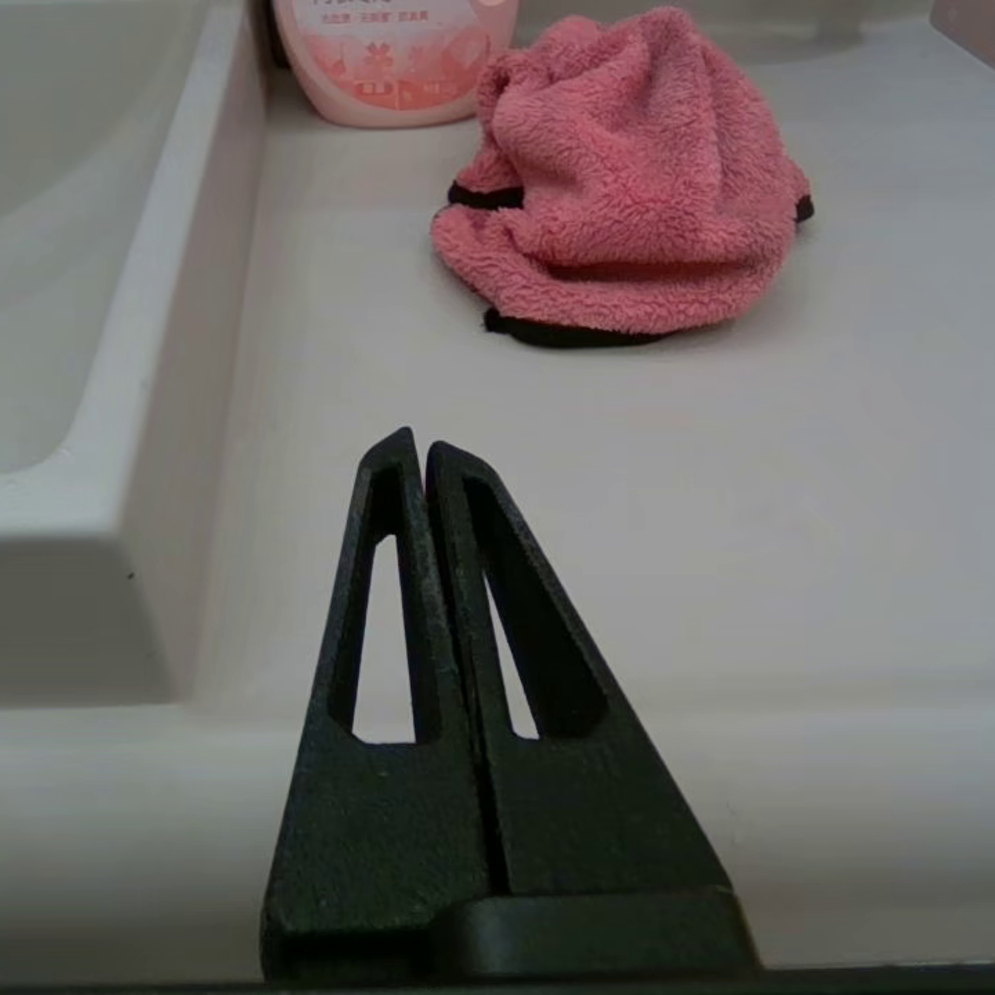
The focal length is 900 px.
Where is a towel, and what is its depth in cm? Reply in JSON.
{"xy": [625, 181], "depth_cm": 28.1}
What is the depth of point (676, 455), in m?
0.262
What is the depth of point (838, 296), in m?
0.313
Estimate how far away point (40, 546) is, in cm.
17.8
